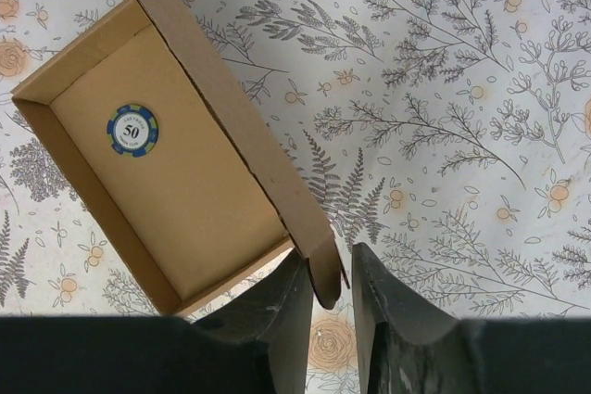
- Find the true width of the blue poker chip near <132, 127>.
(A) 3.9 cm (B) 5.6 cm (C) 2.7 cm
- A
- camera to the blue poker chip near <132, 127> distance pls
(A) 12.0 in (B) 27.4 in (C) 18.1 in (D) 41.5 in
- A
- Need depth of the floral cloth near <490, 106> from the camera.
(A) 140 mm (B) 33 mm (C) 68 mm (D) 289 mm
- D
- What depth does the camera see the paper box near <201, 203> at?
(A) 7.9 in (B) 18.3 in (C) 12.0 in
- C
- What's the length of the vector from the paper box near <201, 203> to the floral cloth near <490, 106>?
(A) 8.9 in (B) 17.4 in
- A
